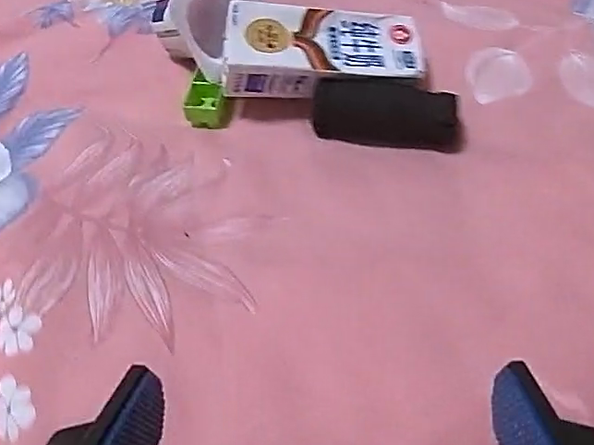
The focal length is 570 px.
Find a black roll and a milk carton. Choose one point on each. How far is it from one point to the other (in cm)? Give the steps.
Black roll: pixel (387, 117), depth ≈ 32.0 cm
Milk carton: pixel (327, 50), depth ≈ 32.6 cm
Offset in the image plane ≈ 5.5 cm
Depth offset = 32.6 − 32.0 = 0.6 cm
Distance = √(offset in the image plane² + depth offset²) = √(5.5² + 0.6²) = 5.5 cm
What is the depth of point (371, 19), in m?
0.340
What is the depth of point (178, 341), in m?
0.245
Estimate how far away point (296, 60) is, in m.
0.315
